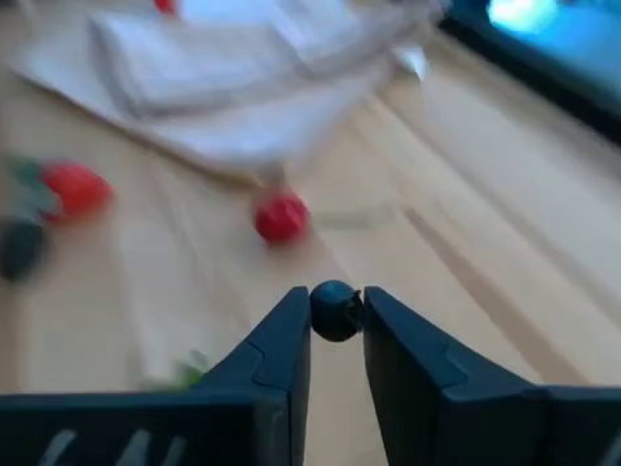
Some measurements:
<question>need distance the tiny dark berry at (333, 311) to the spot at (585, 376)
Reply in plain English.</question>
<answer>About 0.118 meters, straight-line.</answer>
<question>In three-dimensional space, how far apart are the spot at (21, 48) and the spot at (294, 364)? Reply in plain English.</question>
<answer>My estimate is 0.387 meters.</answer>
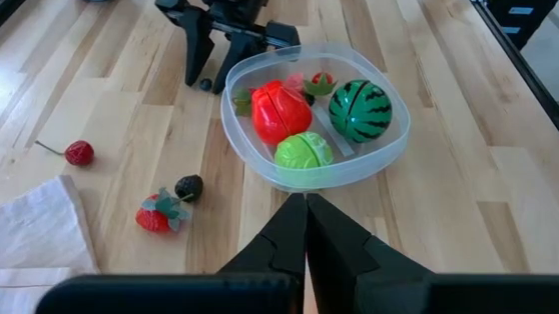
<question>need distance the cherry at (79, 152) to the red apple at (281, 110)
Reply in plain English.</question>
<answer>About 0.200 meters, straight-line.</answer>
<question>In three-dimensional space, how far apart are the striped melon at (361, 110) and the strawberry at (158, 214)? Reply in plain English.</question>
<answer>My estimate is 0.202 meters.</answer>
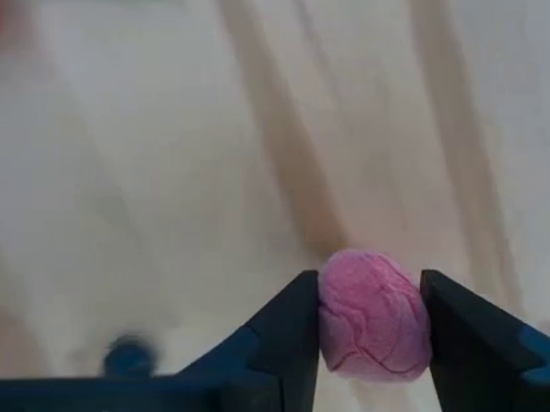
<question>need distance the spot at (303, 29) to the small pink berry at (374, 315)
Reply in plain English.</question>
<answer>About 0.066 meters, straight-line.</answer>
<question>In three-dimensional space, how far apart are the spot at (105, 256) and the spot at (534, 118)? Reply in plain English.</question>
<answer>My estimate is 0.122 meters.</answer>
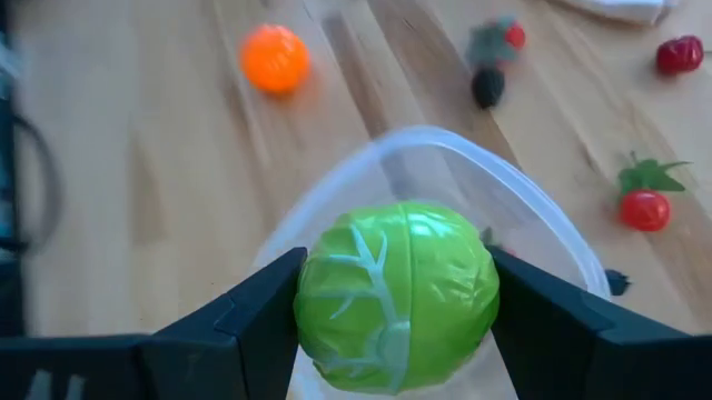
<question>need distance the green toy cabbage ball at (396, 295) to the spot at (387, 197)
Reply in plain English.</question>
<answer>About 0.179 meters, straight-line.</answer>
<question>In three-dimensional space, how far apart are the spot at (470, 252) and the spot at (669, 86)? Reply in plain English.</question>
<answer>My estimate is 0.250 meters.</answer>
